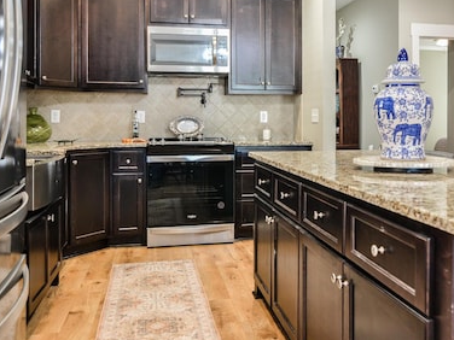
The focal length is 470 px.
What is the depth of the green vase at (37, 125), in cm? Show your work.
Edge pixels: (35, 107), (35, 143)
Real size ≈ 31.6 cm
Size in pixels = 143 - 107 = 36 px
Depth = focal length × real size / size in pixels = 470 × 31.6 / 36 = 412.6 cm
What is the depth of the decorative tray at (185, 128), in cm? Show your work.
Edge pixels: (168, 127), (203, 127)
Real size ≈ 33.8 cm
Size in pixels = 203 - 168 = 35 px
Depth = focal length × real size / size in pixels = 470 × 33.8 / 35 = 453.9 cm
